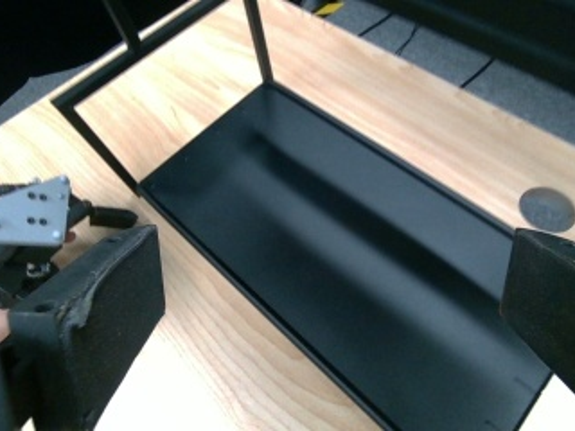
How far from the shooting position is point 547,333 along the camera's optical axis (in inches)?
3.15

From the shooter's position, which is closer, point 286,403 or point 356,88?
point 286,403

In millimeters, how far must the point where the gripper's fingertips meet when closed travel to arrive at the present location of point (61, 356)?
71

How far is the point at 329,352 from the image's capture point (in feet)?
1.046

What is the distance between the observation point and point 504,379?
0.293 m

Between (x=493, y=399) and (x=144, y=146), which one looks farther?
(x=144, y=146)

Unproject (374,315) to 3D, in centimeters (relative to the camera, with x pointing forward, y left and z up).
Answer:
(32.8, -7.4, -8.4)

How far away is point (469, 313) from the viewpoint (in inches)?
12.57

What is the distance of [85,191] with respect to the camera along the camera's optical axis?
1.419 ft

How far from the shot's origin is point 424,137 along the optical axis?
419 millimetres

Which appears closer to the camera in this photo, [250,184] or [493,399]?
[493,399]

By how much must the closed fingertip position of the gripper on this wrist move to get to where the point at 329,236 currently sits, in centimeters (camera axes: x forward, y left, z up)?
(25.7, -2.8, -1.3)

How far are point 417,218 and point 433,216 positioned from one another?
15 mm

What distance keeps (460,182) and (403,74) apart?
0.540ft

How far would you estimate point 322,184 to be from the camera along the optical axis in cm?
39.9

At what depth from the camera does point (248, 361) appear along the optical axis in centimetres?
32.6

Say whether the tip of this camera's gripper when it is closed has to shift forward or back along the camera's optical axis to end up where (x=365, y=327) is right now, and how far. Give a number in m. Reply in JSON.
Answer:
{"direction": "forward", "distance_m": 0.212}

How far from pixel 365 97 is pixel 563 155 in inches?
8.48

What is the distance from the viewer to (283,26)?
538mm

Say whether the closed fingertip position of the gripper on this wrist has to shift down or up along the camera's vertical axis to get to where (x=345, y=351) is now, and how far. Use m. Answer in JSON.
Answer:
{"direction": "down", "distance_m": 0.104}

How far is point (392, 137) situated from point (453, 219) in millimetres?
116

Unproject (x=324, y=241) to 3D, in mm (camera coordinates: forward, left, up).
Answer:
(366, -35, -24)

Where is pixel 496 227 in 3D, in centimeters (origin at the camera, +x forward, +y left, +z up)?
(35.5, -19.3, -1.1)

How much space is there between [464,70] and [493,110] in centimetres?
108.8

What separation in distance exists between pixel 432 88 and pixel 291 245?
0.840 feet
